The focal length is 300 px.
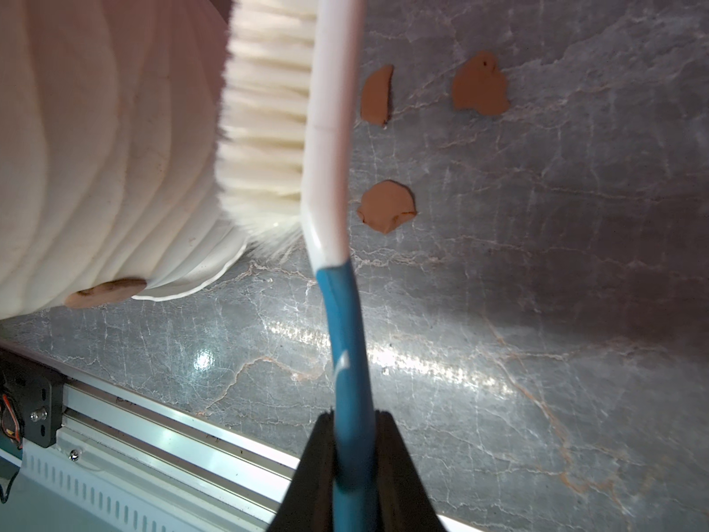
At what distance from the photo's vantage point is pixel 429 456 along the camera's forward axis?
0.194m

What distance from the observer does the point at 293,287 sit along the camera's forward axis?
21.2 cm

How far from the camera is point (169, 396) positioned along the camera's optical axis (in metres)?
0.252

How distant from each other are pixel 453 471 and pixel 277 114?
0.211 meters

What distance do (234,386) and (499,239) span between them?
0.698 ft

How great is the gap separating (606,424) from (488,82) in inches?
7.39

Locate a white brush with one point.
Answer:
(327, 114)

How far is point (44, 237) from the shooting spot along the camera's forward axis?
101 millimetres

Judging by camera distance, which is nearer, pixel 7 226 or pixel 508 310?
pixel 7 226

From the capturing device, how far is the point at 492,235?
0.572 feet

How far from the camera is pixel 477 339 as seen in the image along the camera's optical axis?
181 mm

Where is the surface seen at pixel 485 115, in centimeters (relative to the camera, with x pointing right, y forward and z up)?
(7.5, 17.2, 8.1)

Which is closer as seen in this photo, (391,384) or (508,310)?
(508,310)

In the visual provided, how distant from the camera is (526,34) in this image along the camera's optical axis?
16.2cm

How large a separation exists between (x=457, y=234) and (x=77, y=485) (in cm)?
41.0

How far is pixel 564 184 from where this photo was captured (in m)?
0.163

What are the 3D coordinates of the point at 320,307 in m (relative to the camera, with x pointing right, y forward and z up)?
(-0.024, 0.207, -0.026)

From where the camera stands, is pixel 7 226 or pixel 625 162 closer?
pixel 7 226
